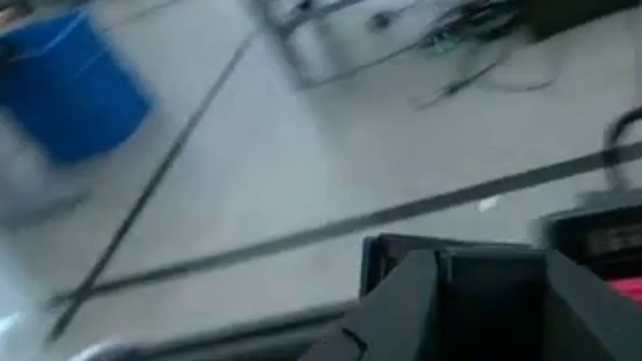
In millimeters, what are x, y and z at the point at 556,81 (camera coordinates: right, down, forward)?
(737, -311, 1868)

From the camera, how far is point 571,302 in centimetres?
7.9

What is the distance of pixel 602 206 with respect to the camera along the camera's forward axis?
8.85 inches

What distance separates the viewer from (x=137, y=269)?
2.171 metres

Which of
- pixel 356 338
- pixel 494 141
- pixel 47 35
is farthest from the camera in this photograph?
pixel 47 35

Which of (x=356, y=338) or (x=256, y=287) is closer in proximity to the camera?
(x=356, y=338)

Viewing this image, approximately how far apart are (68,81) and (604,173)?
234.6 centimetres

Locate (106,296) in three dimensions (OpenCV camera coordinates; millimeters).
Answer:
(-679, 375, 2152)

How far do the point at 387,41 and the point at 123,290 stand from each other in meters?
1.439

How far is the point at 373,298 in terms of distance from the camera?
84mm

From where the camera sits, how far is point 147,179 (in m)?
2.707

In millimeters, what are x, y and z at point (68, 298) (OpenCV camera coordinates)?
(-828, 393, 2239)

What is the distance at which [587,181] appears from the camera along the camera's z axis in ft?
4.900

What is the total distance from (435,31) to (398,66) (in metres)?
0.222

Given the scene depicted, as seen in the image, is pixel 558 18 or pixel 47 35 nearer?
pixel 558 18

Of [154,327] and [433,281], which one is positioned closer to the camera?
[433,281]

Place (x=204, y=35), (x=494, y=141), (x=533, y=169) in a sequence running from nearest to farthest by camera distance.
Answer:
(x=533, y=169), (x=494, y=141), (x=204, y=35)

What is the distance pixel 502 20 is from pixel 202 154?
1315mm

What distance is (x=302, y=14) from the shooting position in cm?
283.8

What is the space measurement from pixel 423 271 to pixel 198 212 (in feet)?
7.338

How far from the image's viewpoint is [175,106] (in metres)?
3.249

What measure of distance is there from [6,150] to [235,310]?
2089mm

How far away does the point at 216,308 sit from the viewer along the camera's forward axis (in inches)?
72.21
